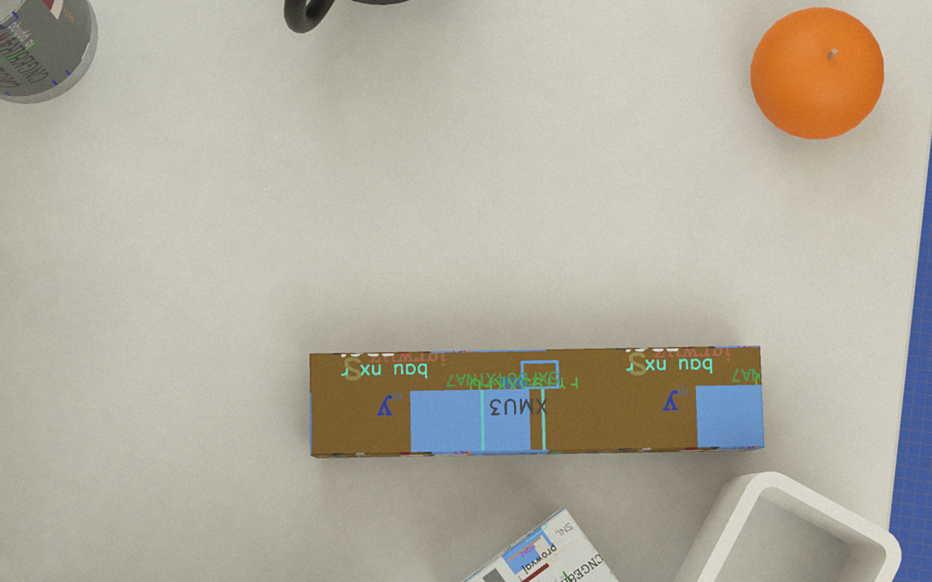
Q: How much length does the box at pixel x=536, y=401 have?
A: around 204 millimetres
Q: Check whether the box at pixel x=536, y=401 measures more than 70 millimetres from side to side. (Y/N)
A: N
Q: Could you estimate how far the box at pixel x=536, y=401 is from the camera?
A: 750 millimetres from the camera.
